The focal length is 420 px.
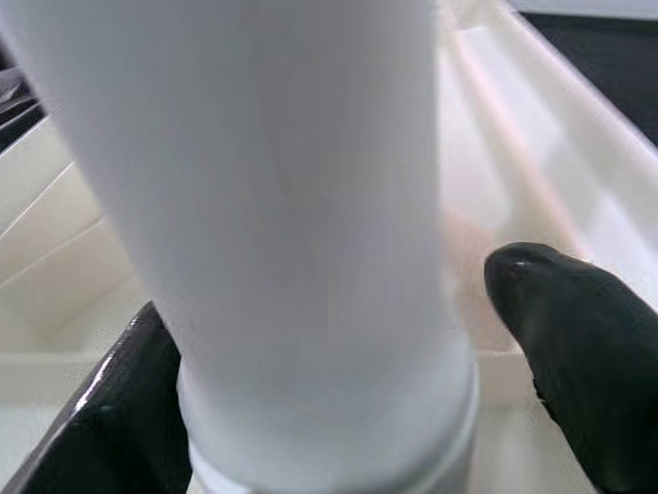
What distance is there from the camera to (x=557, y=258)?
0.080 metres

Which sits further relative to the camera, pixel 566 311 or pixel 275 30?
pixel 566 311

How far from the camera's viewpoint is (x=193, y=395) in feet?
0.210

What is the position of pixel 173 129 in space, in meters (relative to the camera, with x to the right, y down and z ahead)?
(-0.017, -0.013, 0.047)

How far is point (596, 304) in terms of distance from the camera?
0.218ft

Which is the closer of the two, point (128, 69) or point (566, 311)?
point (128, 69)

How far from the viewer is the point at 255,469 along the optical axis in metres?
0.061

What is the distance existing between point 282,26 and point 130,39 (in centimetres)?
1.6

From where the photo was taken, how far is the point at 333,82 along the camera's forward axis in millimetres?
49

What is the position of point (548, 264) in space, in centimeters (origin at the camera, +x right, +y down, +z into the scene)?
(4.1, 0.3, 7.9)

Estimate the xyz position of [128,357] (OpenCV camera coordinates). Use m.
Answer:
(-0.031, 0.017, 0.065)

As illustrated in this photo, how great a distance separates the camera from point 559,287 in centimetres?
7.3

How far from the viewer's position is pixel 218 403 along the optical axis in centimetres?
6.2

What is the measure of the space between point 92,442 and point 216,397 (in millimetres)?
17

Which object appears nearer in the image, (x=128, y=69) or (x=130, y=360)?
(x=128, y=69)

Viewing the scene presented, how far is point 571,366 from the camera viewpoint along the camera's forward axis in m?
0.066

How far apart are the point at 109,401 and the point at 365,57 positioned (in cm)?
5.9

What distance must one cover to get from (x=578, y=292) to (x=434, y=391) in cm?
3.1

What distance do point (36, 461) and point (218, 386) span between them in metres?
0.024

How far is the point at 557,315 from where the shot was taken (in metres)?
0.071
